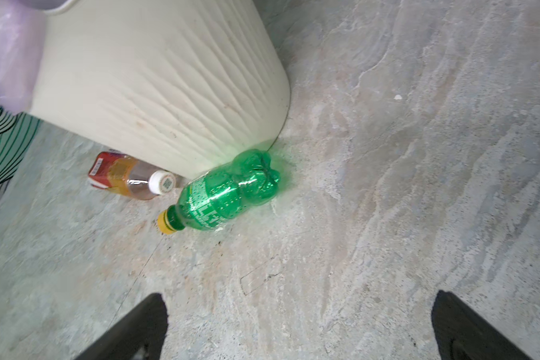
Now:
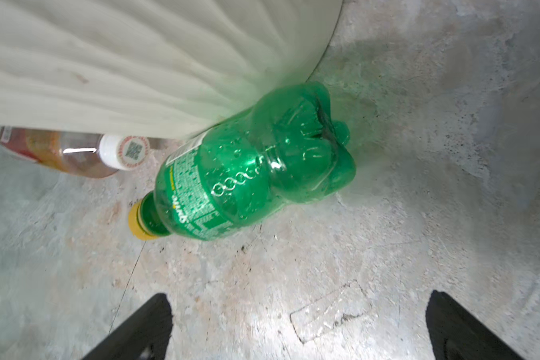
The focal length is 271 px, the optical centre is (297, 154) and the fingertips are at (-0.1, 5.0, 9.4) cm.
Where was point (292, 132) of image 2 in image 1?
[248, 167]
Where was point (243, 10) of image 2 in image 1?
[233, 120]
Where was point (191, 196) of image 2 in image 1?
[199, 196]
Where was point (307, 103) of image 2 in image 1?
[256, 155]
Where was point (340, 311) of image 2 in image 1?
[267, 273]
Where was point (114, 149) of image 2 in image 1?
[157, 181]
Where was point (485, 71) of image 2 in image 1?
[341, 152]
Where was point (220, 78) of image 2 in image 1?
[222, 143]
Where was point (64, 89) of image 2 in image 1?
[169, 139]
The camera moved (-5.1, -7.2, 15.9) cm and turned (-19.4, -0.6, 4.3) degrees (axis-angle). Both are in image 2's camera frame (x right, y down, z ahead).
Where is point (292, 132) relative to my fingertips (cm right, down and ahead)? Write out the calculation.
Match in image 1: (248, 167)
Lens distortion: small
With the camera's turn undone = (248, 167) rotated by (19.4, 0.6, -4.3) degrees = (247, 77)
Parallax in y = 77 − 132 = -55 px
Pixels from centre = 77 − 154 = -77 px
Depth = (focal length × move down − pixels from centre × move ahead) / parallax = (271 × (-7.2) − (-77) × 15.9) / (-55) = (-1951.2 − (-1224.3)) / (-55) = -726.9 / (-55) = 13.2 cm
Right of the camera = (x − centre x) × depth / focal length = (292 − 297) × 13.2 / 271 = -0.2 cm
Down from the camera = (y − centre y) × depth / focal length = (132 − 154) × 13.2 / 271 = -1.1 cm
Offset = (right, down, depth) − fingertips = (-0.2, -1.1, 13.2) − (-0.1, 5.0, 9.4) = (-0.1, -6.1, 3.8) cm
Between the fingers? no
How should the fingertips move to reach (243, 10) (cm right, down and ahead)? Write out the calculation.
Match in image 1: (233, 120)
Lens distortion: small
With the camera's turn undone = (233, 120) rotated by (19.4, 0.6, -4.3) degrees = (223, 25)
Parallax in x = 223 − 243 = -20 px
Pixels from centre = 223 − 297 = -74 px
Depth = (focal length × move right − pixels from centre × move ahead) / parallax = (271 × (-5.1) − (-74) × 15.9) / (-20) = (-1382.1 − (-1176.6)) / (-20) = -205.5 / (-20) = 10.3 cm
Right of the camera ≈ -2.1 cm
Down from the camera ≈ -5.2 cm
Offset = (right, down, depth) − fingertips = (-2.1, -5.2, 10.3) − (-0.1, 5.0, 9.4) = (-2.0, -10.2, 0.9) cm
Between the fingers? no
